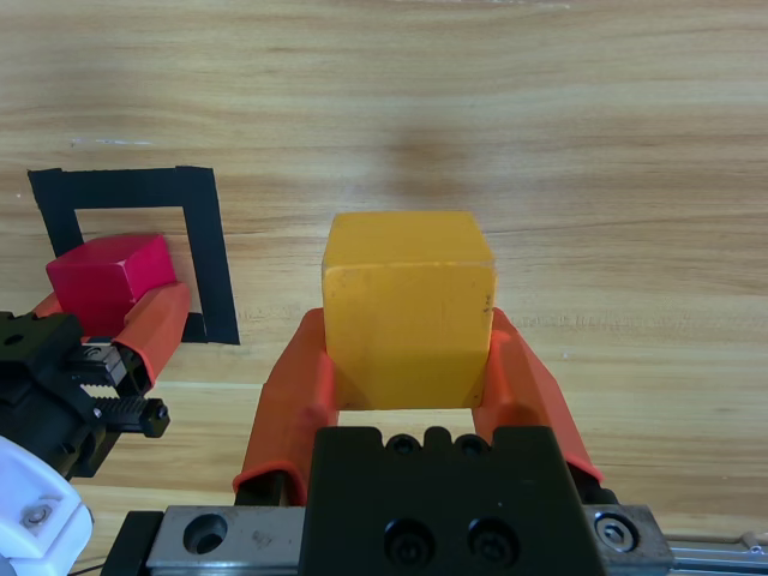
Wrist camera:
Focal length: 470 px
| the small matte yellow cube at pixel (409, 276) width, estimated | 1.5 in. |
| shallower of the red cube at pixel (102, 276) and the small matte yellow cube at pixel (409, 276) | The small matte yellow cube. |
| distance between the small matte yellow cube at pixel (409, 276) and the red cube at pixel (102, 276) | 7.1 in. |
